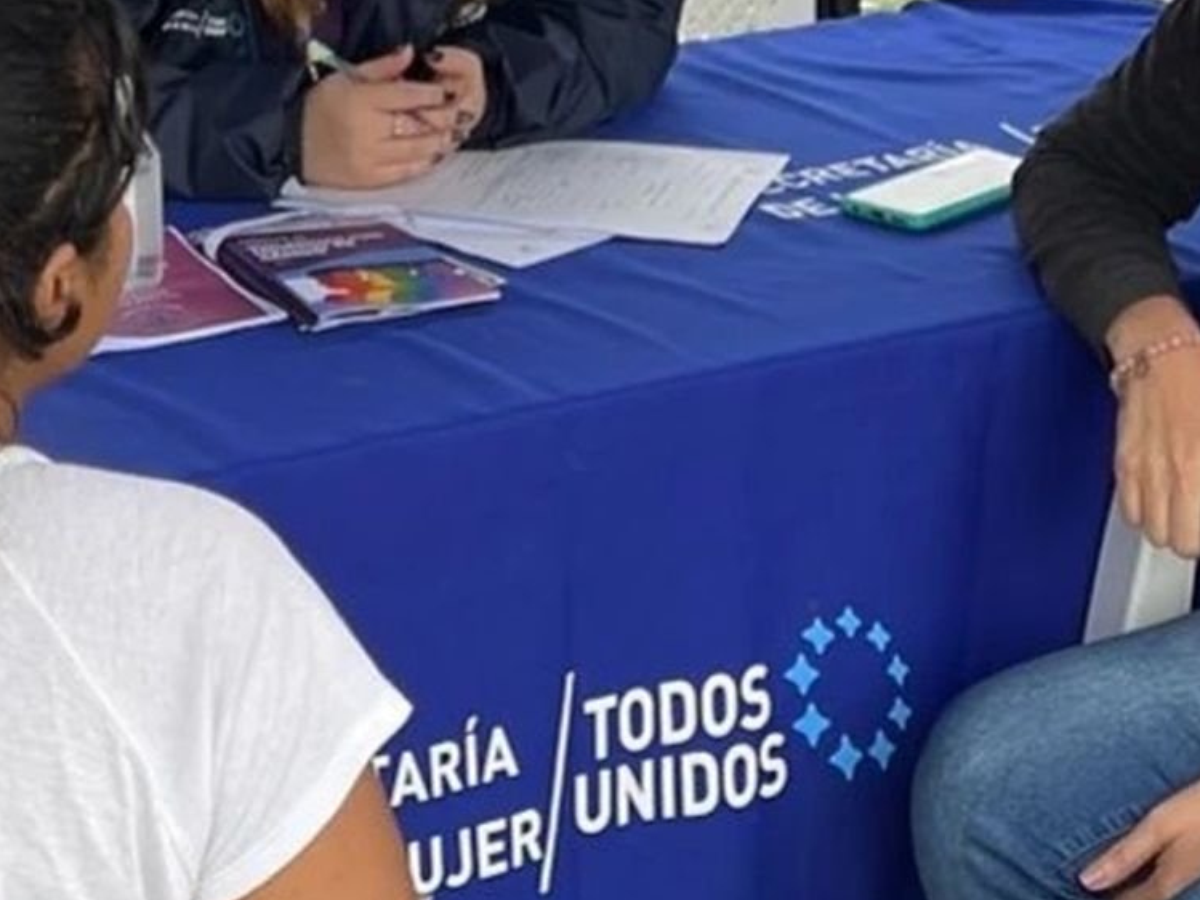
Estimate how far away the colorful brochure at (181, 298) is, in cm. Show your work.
Edges: (168, 229), (282, 320)
Real size ~ 9.4 cm
Size in pixels = sqrt((282 - 168)**2 + (320 - 229)**2) = 146 px
Focal length ~ 3240 px
Distance = focal length * real size / size in pixels = 3240 * 9.4 / 146 = 208.6 cm
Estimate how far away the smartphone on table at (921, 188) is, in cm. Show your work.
Edges: (858, 219), (1020, 159)
Real size ~ 12.5 cm
Size in pixels = sqrt((1020 - 858)**2 + (219 - 159)**2) = 173 px
Distance = focal length * real size / size in pixels = 3240 * 12.5 / 173 = 234.1 cm
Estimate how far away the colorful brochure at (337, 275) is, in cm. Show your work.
Edges: (224, 275), (500, 275)
Real size ~ 18.4 cm
Size in pixels = 500 - 224 = 276 px
Distance = focal length * real size / size in pixels = 3240 * 18.4 / 276 = 216.0 cm
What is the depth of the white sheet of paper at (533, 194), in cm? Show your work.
Edges: (289, 185), (761, 197)
Real size ~ 34.4 cm
Size in pixels = sqrt((761 - 289)**2 + (197 - 185)**2) = 472 px
Distance = focal length * real size / size in pixels = 3240 * 34.4 / 472 = 236.1 cm
